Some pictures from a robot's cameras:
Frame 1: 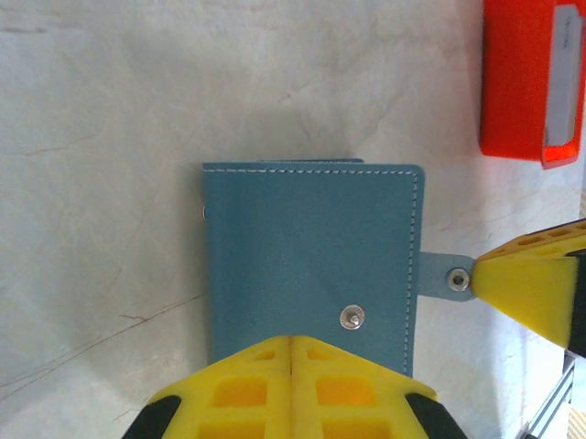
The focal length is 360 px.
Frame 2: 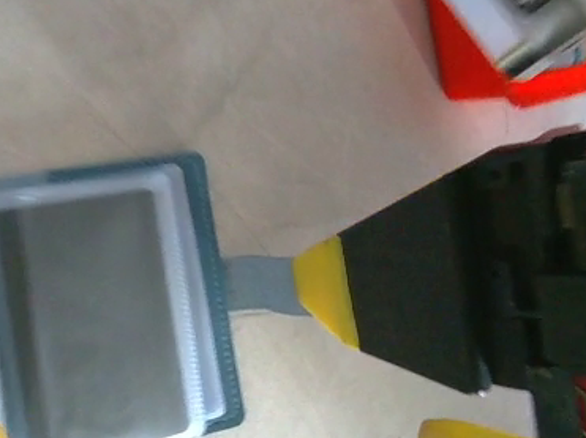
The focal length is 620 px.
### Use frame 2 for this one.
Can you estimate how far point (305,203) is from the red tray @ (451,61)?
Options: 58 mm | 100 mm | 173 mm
100 mm

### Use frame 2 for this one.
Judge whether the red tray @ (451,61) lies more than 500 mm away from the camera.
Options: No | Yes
No

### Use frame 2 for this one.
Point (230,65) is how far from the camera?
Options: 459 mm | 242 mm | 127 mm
242 mm

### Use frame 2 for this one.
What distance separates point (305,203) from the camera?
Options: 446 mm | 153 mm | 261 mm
261 mm

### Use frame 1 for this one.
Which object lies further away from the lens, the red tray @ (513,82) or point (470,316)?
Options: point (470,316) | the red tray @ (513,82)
point (470,316)

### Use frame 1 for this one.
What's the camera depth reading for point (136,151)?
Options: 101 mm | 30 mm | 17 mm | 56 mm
101 mm

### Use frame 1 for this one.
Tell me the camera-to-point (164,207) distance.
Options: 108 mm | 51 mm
108 mm

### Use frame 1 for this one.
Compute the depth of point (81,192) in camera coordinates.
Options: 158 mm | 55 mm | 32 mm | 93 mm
93 mm

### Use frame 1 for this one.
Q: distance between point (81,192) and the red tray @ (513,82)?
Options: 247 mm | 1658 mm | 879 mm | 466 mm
247 mm

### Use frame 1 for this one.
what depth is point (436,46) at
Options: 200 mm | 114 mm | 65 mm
200 mm

